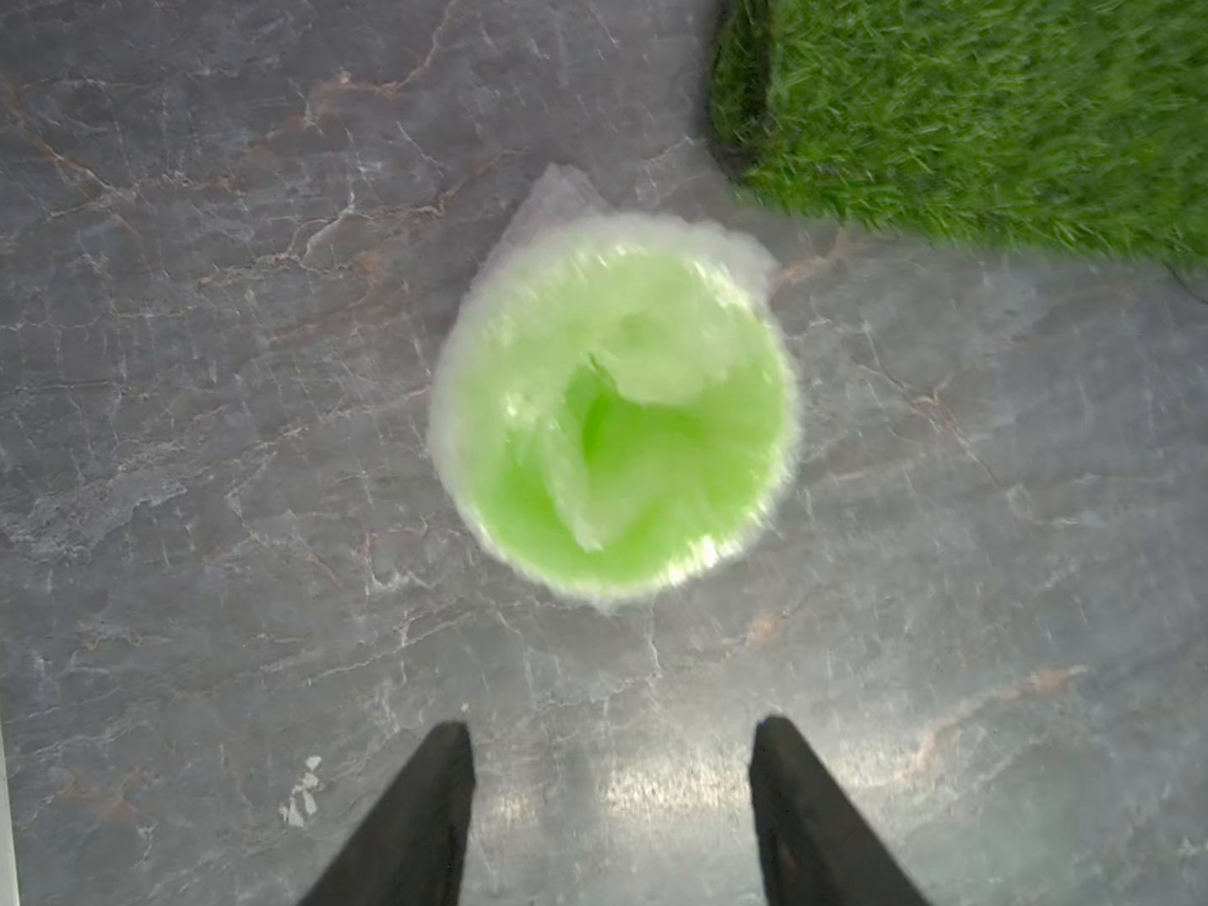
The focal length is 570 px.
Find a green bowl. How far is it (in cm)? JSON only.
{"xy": [585, 461], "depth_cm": 16.3}
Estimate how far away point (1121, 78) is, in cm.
27.7
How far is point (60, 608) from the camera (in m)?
0.304
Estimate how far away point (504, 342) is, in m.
0.134
